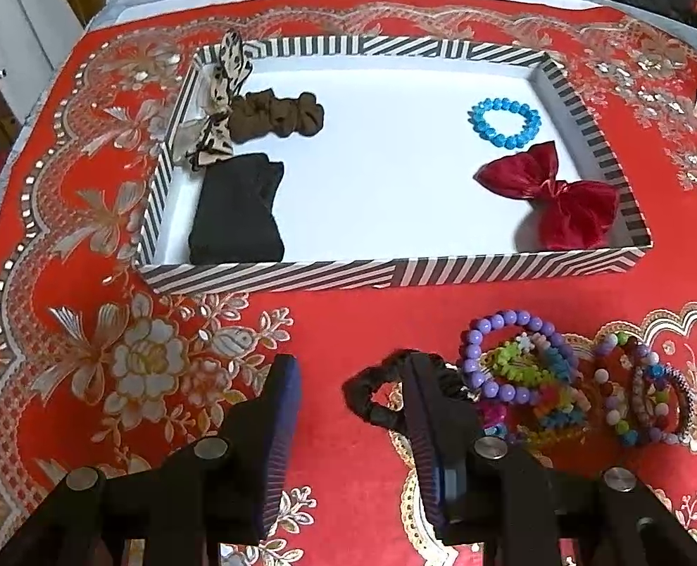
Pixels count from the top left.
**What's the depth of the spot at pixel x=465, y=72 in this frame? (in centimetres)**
The camera is 36.6 centimetres from the spot at pixel x=465, y=72.

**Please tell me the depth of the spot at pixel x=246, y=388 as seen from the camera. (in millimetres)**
231 millimetres.

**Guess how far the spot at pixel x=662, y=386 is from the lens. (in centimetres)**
Approximately 22.0 centimetres.

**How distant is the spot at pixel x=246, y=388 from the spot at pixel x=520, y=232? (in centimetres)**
About 20.6 centimetres apart.

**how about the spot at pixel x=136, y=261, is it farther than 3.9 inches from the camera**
yes

